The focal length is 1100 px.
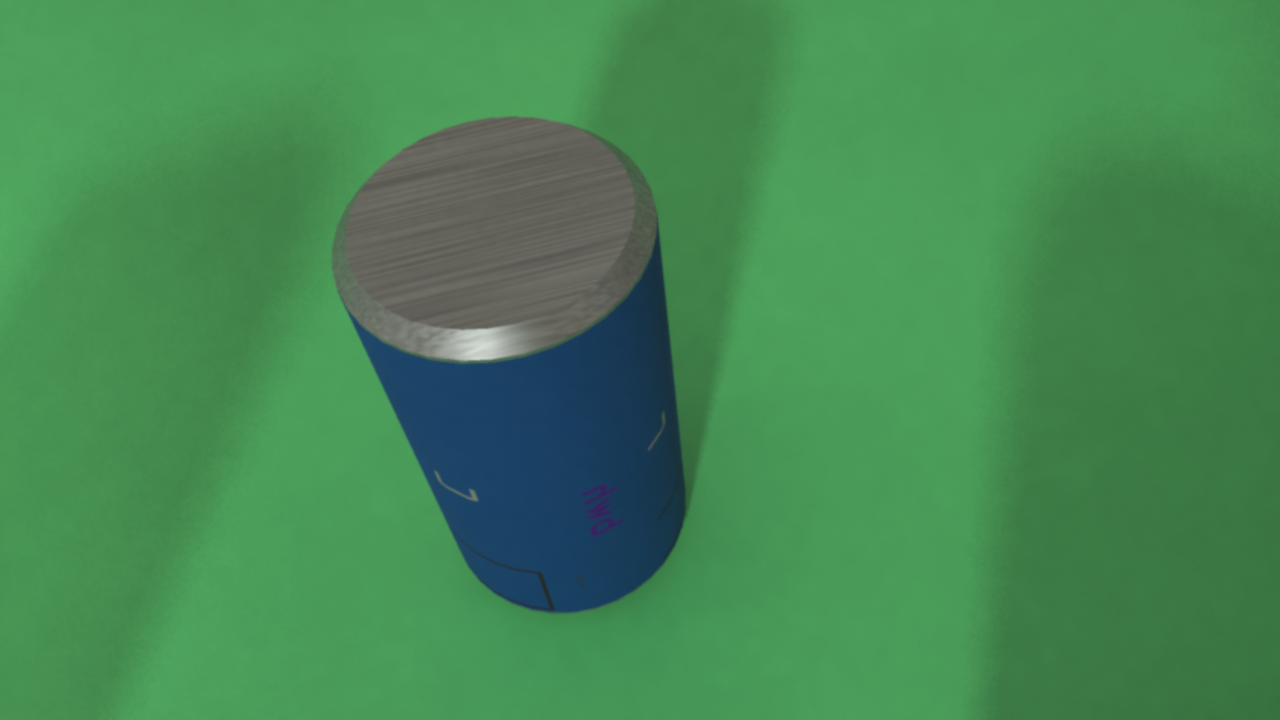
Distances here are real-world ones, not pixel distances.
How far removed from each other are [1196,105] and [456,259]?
0.305 metres

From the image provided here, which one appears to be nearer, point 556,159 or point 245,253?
point 556,159

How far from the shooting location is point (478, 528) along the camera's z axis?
0.858 ft

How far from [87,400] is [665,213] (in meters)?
0.200

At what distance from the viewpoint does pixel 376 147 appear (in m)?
0.416

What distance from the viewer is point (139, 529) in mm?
324

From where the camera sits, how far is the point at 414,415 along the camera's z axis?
0.747ft

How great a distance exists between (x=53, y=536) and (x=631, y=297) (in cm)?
21.7

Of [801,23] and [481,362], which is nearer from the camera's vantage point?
[481,362]

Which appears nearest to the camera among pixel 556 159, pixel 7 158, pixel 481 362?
pixel 481 362

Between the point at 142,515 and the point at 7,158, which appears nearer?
the point at 142,515

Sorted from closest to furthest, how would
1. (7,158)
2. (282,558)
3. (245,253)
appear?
(282,558) → (245,253) → (7,158)

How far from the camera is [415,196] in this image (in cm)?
22.3

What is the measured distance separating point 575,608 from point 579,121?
7.87 inches

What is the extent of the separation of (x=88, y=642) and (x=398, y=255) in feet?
0.559

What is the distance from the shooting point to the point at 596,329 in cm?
20.7

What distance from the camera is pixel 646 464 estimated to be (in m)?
0.256

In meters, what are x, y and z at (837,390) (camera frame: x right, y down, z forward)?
(0.060, 0.009, 0.333)

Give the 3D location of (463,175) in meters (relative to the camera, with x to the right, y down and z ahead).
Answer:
(-0.036, -0.038, 0.226)

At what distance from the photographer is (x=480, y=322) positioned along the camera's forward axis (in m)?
0.202

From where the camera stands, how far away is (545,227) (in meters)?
0.215

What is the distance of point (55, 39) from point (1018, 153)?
402 millimetres

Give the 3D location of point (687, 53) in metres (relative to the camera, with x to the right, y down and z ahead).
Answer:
(0.019, -0.121, 0.434)
